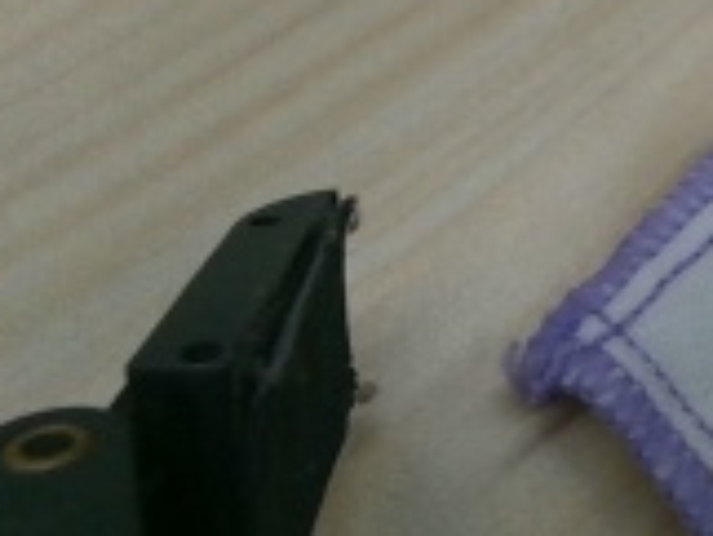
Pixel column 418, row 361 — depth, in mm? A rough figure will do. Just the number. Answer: 122
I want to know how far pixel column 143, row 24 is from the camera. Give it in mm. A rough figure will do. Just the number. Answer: 143
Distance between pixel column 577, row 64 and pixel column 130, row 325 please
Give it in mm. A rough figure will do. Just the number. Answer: 70
